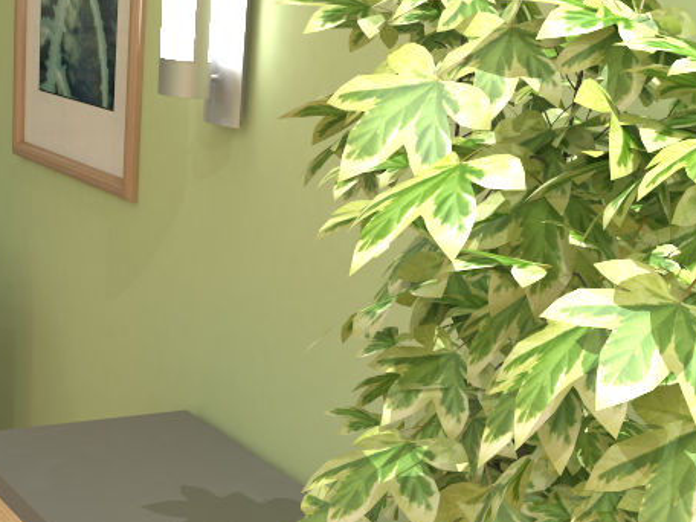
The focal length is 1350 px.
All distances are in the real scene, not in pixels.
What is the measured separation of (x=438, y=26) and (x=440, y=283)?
0.29 m

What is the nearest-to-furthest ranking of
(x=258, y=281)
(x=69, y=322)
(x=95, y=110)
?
1. (x=258, y=281)
2. (x=95, y=110)
3. (x=69, y=322)

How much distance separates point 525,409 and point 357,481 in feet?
0.86

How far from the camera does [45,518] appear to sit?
2.04m

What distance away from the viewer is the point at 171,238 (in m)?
2.69

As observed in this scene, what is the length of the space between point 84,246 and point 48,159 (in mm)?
247

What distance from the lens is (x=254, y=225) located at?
2415 mm

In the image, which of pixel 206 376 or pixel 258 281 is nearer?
pixel 258 281

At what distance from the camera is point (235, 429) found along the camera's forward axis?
8.22ft

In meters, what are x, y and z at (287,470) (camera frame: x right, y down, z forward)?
(-0.11, 0.37, 2.36)

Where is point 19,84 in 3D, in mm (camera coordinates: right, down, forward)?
(-806, -432, 3304)

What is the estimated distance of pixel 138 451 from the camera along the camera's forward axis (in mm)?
2375

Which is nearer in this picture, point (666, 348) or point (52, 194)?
point (666, 348)

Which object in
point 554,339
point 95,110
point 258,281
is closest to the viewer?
point 554,339

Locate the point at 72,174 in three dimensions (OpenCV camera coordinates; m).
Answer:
(-0.62, -0.19, 3.04)

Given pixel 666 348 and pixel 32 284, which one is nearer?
pixel 666 348

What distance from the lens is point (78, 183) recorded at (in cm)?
307

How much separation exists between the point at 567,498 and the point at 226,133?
58.3 inches

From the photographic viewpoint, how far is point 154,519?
6.82 ft

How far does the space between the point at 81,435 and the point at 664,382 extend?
1620 millimetres

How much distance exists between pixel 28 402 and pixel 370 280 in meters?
1.59

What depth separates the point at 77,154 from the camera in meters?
3.06

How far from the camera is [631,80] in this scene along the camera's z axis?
103 centimetres
